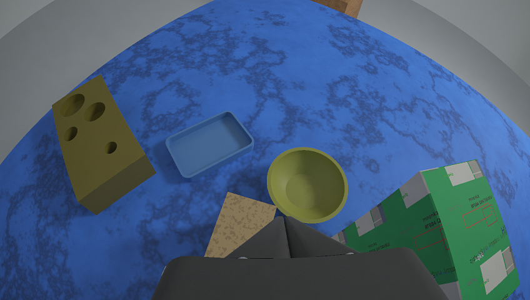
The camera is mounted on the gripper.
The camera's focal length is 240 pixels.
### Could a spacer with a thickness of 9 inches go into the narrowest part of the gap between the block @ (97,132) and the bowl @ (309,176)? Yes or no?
No

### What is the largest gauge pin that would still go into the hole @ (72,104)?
Roughly 2 inches

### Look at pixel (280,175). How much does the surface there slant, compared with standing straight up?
Roughly 48 deg

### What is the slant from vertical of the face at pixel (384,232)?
Roughly 0 deg

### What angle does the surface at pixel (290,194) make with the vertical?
Roughly 89 deg

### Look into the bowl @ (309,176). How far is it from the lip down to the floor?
Roughly 1 inch

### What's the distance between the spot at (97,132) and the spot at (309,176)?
Roughly 12 inches

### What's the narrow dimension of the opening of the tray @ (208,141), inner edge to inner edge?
Roughly 3 inches

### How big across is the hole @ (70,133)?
Roughly 1 inch

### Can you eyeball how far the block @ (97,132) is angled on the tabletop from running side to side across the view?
Roughly 47 deg

